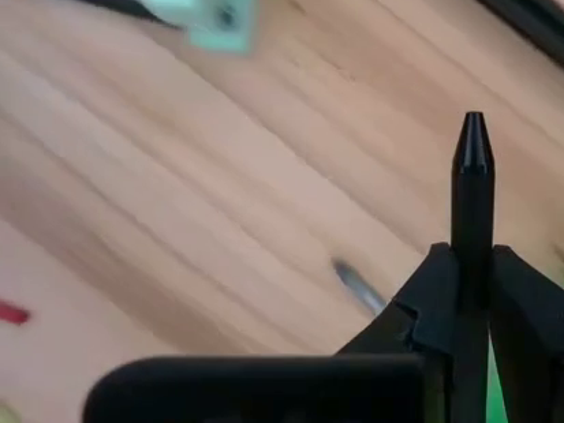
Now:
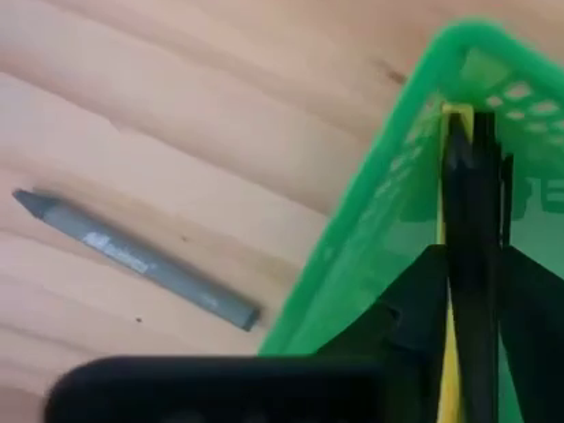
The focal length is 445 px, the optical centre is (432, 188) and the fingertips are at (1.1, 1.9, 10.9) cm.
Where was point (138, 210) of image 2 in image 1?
[381, 278]
